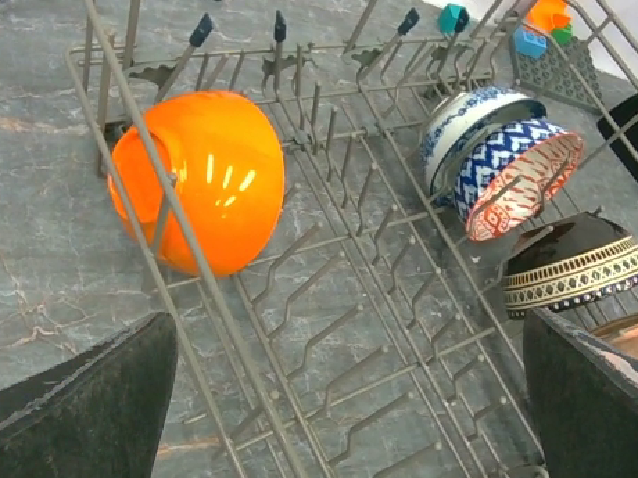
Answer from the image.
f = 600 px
The white bowl near <486, 107> lies roughly 35 centimetres from the fingertips.
Compared with the jaws, the orange bowl near <217, 142> is off to the left.
In the gripper's forward direction, the gap from the tips to the orange bowl near <217, 142> measures 18 centimetres.
